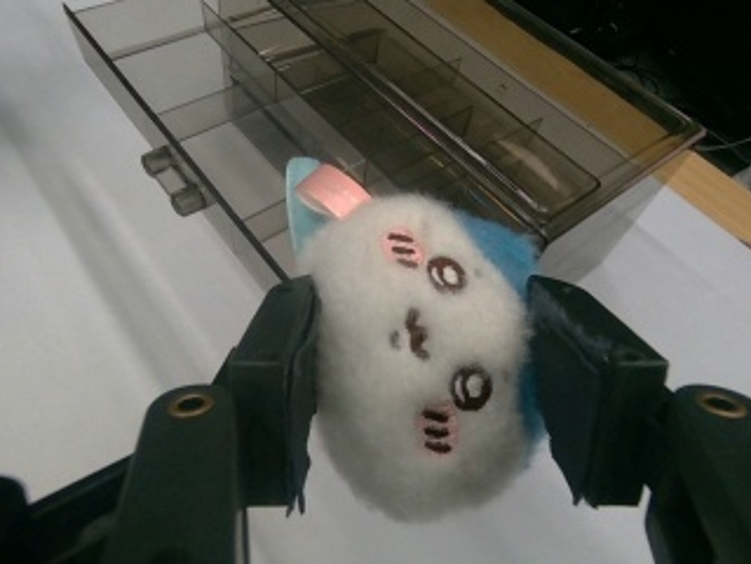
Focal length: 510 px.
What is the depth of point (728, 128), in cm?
158.8
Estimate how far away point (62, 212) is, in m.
0.285
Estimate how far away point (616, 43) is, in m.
1.806
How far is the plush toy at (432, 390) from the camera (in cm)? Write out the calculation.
Physical span ≈ 5.6 cm
Edges: (406, 196), (449, 510)
Apparent span = √((449 - 406)² + (510 - 196)²) = 317 px
Distance from the camera = focal length · physical span / apparent span = 510 · 5.6 / 317 = 9.0 cm
